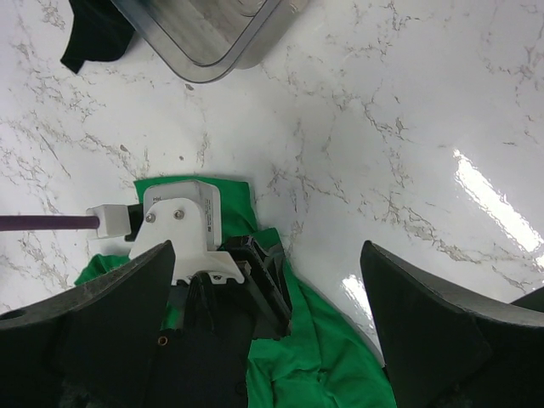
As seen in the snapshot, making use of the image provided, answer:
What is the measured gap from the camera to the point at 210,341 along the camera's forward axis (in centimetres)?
14.6

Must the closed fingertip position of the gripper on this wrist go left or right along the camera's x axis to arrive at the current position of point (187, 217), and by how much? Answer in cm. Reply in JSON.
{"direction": "left", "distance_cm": 4.4}

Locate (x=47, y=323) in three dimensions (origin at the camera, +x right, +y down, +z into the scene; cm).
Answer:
(-4.5, 2.4, 6.6)

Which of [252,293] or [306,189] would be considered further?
[306,189]

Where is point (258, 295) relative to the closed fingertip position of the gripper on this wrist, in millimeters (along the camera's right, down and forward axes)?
(-6, 41, 78)

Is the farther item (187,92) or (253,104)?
(187,92)

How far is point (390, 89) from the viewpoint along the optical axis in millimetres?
284

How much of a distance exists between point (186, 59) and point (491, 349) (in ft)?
0.896

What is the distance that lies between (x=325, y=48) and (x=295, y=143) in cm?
9.0

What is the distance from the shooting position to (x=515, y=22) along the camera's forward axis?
242 millimetres

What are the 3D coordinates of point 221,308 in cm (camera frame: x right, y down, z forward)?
(-3.3, 7.0, 22.3)

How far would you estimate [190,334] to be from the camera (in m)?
0.145

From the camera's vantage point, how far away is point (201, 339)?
0.476ft

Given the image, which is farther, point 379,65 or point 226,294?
point 379,65

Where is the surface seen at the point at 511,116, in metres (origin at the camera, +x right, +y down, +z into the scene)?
(0.184, -0.067, 0.251)

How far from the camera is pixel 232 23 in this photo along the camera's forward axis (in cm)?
33.6

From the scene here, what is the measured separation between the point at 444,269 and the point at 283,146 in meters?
0.186

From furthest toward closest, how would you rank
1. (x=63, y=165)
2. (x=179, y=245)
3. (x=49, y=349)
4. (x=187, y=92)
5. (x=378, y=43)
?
(x=63, y=165) > (x=187, y=92) > (x=378, y=43) > (x=179, y=245) > (x=49, y=349)

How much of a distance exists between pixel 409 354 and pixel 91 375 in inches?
3.44

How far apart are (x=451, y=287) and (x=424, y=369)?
23 millimetres

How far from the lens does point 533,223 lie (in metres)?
0.256

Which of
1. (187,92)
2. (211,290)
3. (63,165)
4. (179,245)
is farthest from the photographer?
(63,165)

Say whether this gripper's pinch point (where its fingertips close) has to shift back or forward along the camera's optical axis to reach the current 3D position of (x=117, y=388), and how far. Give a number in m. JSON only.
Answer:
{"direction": "back", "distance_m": 0.054}

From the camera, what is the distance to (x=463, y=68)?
0.259 meters

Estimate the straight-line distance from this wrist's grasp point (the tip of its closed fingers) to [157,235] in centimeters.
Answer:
7.3

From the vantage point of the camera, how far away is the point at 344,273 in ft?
1.074

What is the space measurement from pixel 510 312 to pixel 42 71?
1.945 ft
